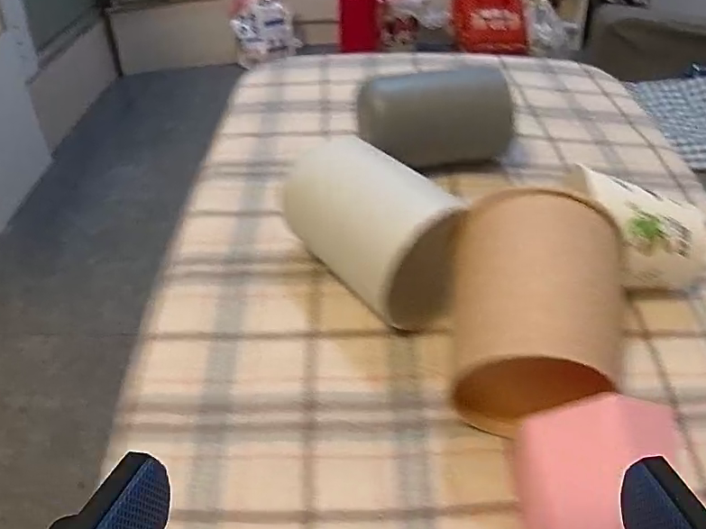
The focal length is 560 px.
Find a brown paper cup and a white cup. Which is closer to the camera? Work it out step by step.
Brown paper cup: pixel (536, 265), depth ≈ 22.0 cm
White cup: pixel (376, 220), depth ≈ 26.0 cm
Compare the depths: 22.0 < 26.0
Closer: brown paper cup
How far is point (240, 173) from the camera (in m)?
0.39
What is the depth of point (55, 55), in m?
1.36
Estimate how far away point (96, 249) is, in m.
1.10
